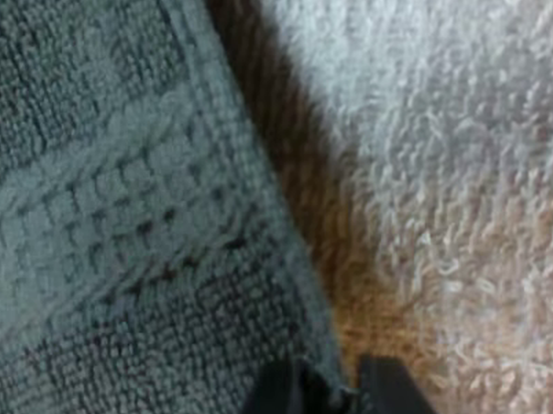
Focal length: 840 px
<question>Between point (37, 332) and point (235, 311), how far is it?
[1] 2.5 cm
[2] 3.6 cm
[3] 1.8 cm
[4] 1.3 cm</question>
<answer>2</answer>
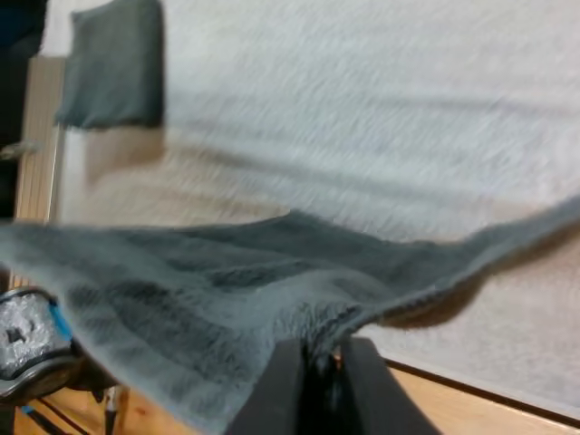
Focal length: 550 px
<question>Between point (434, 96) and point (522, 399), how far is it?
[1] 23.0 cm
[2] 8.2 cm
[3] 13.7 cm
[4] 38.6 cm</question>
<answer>1</answer>
